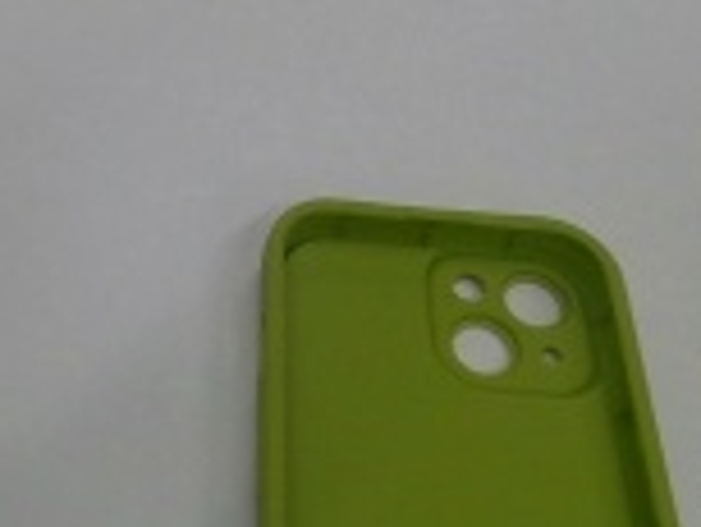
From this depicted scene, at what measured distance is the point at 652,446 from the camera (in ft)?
0.698

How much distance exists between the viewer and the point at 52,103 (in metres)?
0.240

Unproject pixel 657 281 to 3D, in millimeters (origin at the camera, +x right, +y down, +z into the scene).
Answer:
(67, 4, 246)

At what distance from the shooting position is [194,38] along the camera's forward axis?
26.3cm

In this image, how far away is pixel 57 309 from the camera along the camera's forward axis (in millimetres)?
207

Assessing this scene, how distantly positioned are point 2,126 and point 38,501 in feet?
0.320

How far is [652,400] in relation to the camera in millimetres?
227

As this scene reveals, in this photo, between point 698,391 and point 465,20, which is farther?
point 465,20

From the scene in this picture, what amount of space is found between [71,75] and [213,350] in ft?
0.286

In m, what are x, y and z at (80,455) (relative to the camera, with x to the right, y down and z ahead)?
(-0.053, 0.038, 0.190)

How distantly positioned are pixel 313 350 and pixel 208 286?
0.090ft

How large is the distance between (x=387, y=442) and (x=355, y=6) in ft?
0.432

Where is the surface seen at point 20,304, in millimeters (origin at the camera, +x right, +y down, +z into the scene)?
(-71, 9, 206)

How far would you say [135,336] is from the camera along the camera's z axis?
208 mm

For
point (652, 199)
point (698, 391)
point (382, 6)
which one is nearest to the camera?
point (698, 391)

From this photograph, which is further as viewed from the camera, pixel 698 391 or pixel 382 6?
pixel 382 6

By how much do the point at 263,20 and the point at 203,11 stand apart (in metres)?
0.016

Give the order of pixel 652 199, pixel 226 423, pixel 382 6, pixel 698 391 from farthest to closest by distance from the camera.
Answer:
pixel 382 6 > pixel 652 199 > pixel 698 391 > pixel 226 423

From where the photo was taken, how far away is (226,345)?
0.212 m

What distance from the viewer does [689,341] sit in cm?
23.8

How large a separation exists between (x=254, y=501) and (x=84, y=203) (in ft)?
0.261

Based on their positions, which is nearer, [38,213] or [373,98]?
[38,213]

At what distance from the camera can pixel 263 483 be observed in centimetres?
19.2
